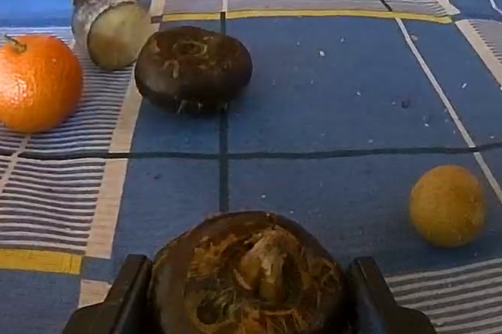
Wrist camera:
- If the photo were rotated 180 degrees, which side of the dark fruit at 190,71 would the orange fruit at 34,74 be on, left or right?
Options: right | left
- right
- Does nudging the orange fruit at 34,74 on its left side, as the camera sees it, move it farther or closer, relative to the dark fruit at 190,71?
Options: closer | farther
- closer
